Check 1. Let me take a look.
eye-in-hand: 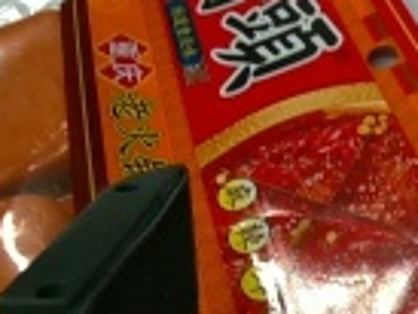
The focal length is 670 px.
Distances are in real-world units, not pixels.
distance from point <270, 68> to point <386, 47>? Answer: around 1.2in
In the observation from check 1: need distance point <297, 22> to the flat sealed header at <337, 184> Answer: around 2.2in
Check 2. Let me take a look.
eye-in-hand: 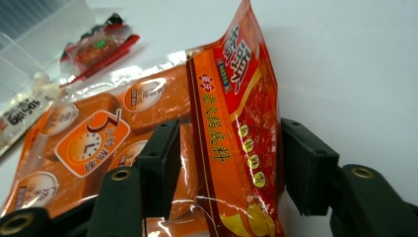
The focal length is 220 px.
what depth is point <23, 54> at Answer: around 12.6in
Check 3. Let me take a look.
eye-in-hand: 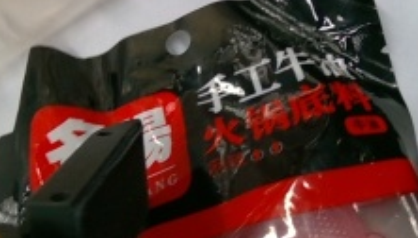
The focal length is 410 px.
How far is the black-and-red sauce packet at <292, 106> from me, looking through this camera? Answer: around 3.9in
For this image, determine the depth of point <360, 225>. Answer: around 3.4in
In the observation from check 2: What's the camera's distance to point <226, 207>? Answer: around 4.3in
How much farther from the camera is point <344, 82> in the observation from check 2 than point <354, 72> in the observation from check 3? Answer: 1.9in
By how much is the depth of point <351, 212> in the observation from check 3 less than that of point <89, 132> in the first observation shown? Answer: 3.1in
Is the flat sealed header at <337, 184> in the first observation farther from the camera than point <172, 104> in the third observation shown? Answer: yes
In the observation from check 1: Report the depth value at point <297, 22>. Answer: around 6.9in
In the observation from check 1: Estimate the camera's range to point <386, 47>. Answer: around 6.3in
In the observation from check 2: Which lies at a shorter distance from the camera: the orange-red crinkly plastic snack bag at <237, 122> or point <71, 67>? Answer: the orange-red crinkly plastic snack bag at <237, 122>
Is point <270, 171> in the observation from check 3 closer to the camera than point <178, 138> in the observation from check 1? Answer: yes
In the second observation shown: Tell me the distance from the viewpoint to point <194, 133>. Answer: around 5.5in
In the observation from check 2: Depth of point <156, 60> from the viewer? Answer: around 9.8in
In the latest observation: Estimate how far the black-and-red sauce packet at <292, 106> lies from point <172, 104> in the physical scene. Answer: around 1.2in
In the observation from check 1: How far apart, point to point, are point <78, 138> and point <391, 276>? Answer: around 3.2in
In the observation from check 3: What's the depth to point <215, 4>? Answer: around 4.6in
